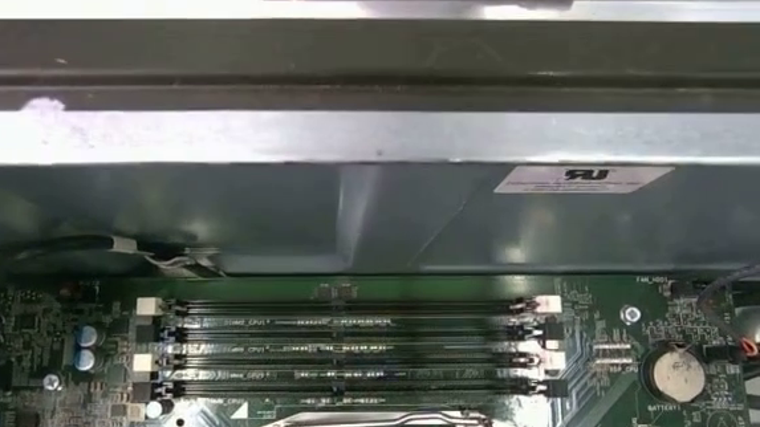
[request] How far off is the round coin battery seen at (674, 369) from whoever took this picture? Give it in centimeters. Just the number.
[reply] 20.3
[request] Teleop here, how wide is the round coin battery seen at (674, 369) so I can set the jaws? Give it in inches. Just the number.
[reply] 0.9
